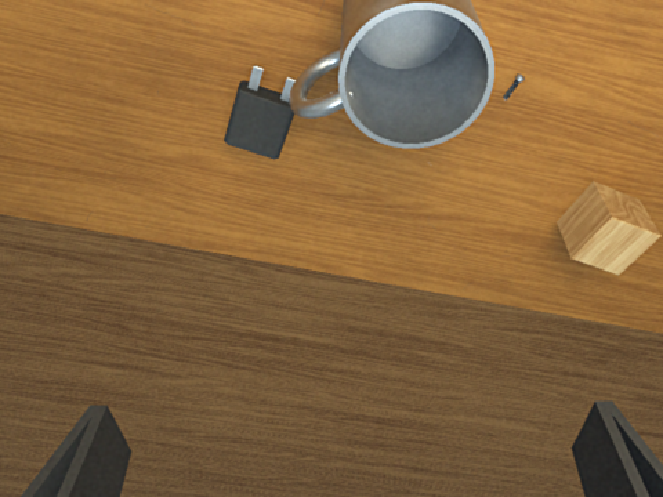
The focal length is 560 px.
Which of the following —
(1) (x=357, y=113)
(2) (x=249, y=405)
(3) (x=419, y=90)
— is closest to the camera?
(1) (x=357, y=113)

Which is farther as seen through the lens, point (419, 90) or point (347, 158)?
point (347, 158)

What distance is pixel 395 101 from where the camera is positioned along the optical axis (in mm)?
327

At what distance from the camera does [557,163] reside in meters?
0.408

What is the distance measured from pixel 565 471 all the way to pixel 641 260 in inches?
84.84

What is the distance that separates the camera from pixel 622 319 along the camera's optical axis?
52.3 centimetres

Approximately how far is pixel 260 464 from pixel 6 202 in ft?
6.851

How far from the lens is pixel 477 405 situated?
6.472 ft

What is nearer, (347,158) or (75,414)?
(347,158)

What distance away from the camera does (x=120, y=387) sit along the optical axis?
77.27 inches

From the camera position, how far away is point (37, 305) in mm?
1682

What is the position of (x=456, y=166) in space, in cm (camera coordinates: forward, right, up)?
(41.3, 9.3, 6.1)

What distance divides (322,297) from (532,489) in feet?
4.934

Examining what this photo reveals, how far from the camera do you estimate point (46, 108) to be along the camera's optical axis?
39.3 cm

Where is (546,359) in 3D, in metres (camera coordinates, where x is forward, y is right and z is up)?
(1.781, 0.691, -0.357)

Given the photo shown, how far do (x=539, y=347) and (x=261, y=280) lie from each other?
89.0 cm

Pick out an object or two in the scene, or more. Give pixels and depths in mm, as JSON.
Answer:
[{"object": "mug", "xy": [404, 71], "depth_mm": 357}, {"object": "charger", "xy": [260, 116], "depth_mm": 373}, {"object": "cube", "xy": [607, 228], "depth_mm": 391}, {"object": "bolt", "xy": [514, 86], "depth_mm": 363}]

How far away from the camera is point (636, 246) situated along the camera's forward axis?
0.401m
